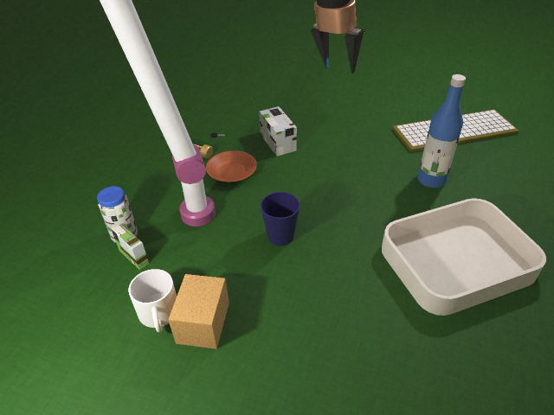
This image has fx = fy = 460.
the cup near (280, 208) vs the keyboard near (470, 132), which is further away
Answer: the keyboard
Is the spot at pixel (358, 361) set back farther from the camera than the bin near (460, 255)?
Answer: no
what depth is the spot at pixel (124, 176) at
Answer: 51.3 inches
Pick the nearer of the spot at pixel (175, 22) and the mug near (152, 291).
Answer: the mug near (152, 291)
